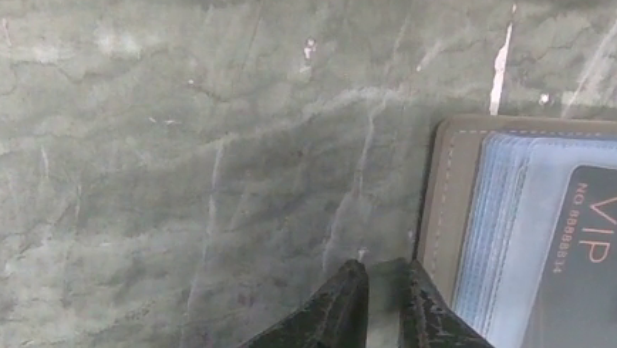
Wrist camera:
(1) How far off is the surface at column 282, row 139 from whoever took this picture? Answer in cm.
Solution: around 13.6 cm
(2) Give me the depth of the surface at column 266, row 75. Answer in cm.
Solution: around 13.1 cm
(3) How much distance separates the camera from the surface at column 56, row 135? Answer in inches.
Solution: around 4.9 in
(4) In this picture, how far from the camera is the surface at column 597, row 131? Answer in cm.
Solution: around 15.5 cm
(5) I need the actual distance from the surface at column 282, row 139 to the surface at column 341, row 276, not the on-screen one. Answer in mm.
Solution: around 32 mm
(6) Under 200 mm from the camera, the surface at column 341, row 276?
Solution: yes
